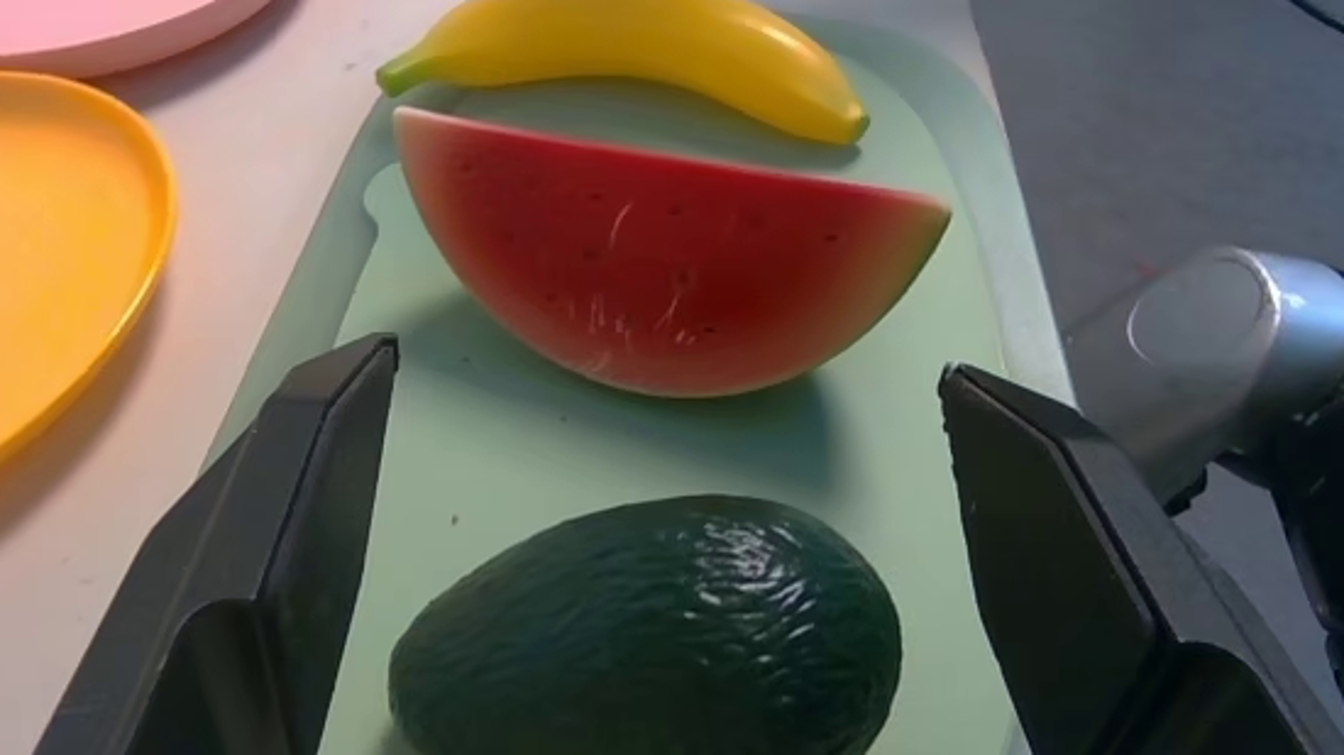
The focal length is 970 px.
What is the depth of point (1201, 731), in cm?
7.9
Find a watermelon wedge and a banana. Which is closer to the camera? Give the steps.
Watermelon wedge: at (668, 250), depth ≈ 21.9 cm
Banana: at (626, 37), depth ≈ 33.8 cm
Depths: 21.9 < 33.8
Answer: watermelon wedge
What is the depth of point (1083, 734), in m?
0.088
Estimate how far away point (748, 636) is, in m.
0.150
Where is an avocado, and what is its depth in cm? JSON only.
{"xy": [651, 636], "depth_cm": 15.2}
